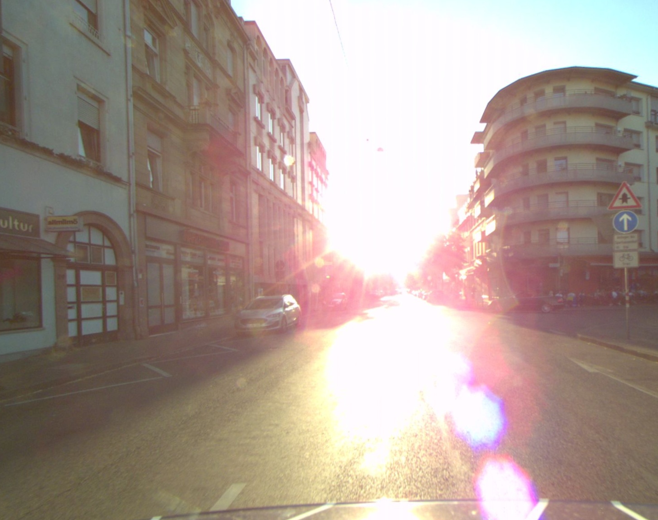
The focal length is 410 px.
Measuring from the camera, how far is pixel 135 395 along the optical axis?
25.5ft

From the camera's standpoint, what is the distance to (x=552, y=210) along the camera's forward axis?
1153 inches

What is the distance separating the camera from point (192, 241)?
754 inches

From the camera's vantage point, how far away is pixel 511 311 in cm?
2473

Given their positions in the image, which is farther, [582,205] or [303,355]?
[582,205]

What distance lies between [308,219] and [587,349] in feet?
109

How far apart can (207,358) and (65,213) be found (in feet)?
18.2

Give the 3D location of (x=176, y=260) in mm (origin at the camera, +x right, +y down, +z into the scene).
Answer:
(-5877, 103, 18194)

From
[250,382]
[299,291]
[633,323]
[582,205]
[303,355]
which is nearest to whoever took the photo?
[250,382]

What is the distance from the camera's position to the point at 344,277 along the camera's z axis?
207ft

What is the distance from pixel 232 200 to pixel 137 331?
11509mm

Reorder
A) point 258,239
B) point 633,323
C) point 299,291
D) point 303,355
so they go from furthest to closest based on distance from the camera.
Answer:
1. point 299,291
2. point 258,239
3. point 633,323
4. point 303,355

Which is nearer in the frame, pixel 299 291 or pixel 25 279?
pixel 25 279

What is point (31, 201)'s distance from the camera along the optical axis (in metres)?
11.9

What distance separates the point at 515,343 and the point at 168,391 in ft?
29.7

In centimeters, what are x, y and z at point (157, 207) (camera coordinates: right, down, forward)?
(-616, -188, 1724)

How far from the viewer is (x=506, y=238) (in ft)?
123

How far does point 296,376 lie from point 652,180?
37702mm

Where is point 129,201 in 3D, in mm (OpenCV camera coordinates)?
(-6345, -1867, 15405)

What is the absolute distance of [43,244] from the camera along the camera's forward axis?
39.9 feet

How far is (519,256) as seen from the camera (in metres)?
31.1

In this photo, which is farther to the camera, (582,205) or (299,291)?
(299,291)

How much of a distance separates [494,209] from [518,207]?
25.8 ft
